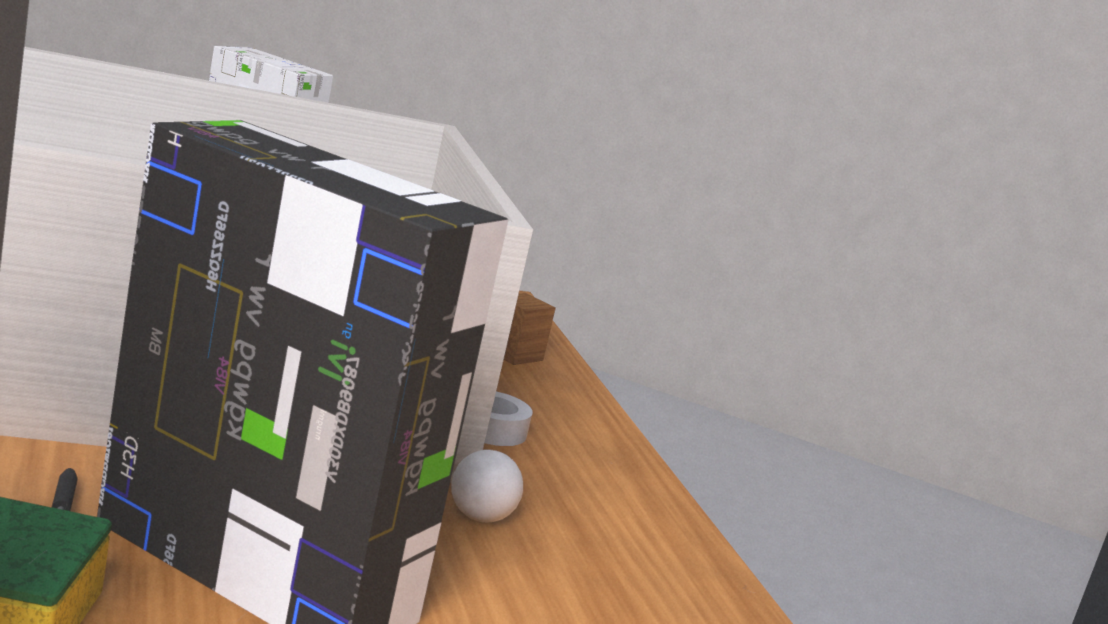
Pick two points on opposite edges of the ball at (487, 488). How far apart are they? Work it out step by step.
True size ≈ 4.2 cm
Endpoints: (487, 450), (487, 522)
Size in the image = 522 - 450 = 72 px
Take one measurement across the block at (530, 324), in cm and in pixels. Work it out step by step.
True size ≈ 5.4 cm
Endpoints: (522, 363), (537, 298)
Size in the image = sqrt((537 - 522)^2 + (363 - 298)^2) = 67 px
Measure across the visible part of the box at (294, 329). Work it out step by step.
True size ≈ 22.2 cm
Endpoints: (234, 602), (333, 154)
Size in the image = sqrt((333 - 234)^2 + (602 - 154)^2) = 459 px
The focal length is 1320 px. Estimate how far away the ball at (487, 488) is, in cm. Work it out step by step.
Depth = focal length * true size / size in the image = 1320 * 4.2 / 72 = 77.0 cm
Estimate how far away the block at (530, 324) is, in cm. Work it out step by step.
Depth = focal length * true size / size in the image = 1320 * 5.4 / 67 = 106.4 cm
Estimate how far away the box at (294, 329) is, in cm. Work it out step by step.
Depth = focal length * true size / size in the image = 1320 * 22.2 / 459 = 63.8 cm
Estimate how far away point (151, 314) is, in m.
0.641
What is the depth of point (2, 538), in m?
0.578
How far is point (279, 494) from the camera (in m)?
0.615
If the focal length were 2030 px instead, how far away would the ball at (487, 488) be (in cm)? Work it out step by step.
Depth = focal length * true size / size in the image = 2030 * 4.2 / 72 = 118.4 cm
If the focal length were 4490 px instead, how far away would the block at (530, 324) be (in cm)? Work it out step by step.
Depth = focal length * true size / size in the image = 4490 * 5.4 / 67 = 361.9 cm
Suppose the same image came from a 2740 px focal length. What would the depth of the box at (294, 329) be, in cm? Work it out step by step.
Depth = focal length * true size / size in the image = 2740 * 22.2 / 459 = 132.5 cm
